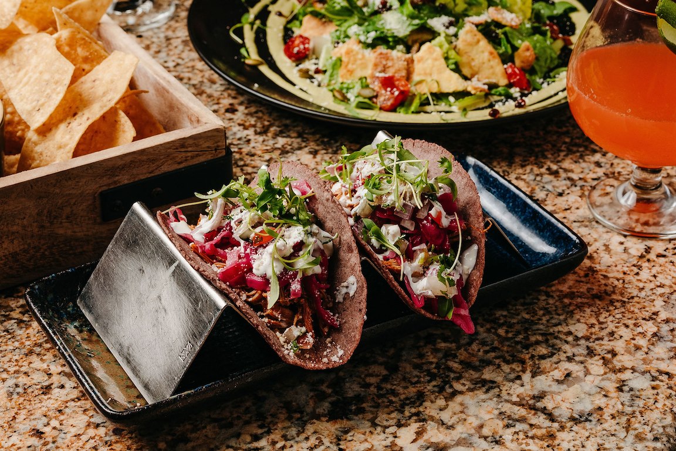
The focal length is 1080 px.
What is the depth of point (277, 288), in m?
0.557
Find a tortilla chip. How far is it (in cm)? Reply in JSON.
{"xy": [78, 111], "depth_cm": 72.5}
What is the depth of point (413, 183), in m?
0.603
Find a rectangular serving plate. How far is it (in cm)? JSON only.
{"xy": [249, 347], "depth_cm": 59.2}
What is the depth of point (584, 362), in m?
0.624
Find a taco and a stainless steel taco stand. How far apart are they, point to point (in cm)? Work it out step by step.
Taco: at (280, 261), depth: about 56.8 cm
Stainless steel taco stand: at (150, 305), depth: about 58.4 cm
Gap in the image plane: about 7.5 cm
Depth gap = 58.4 - 56.8 = 1.6 cm
Straight-line distance = sqrt(gap in the image plane^2 + depth gap^2) = sqrt(7.5^2 + 1.6^2) = 7.7 cm
